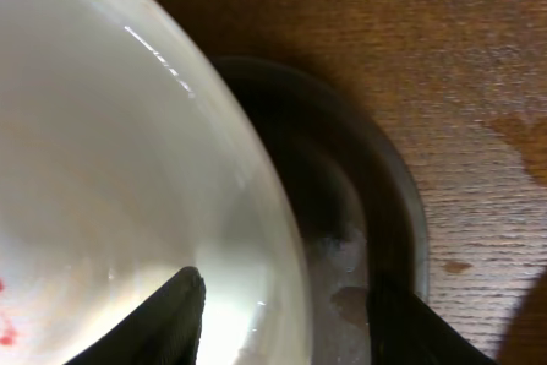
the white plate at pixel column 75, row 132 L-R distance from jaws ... Left by 5.7 cm.
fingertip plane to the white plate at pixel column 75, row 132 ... 2.8 cm.
